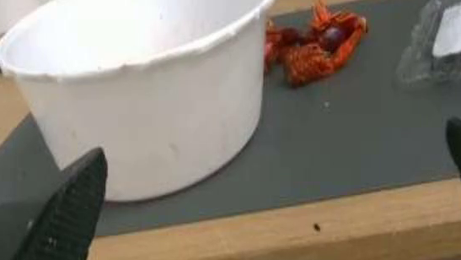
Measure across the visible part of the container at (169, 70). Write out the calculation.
Actual span ≈ 17.2 cm
Opposite edges: (41, 129), (264, 27)
Apparent span = sqrt((264 - 41)^2 + (129 - 27)^2) = 245 px
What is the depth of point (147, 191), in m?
0.299
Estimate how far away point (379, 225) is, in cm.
24.7
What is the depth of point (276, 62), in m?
0.472
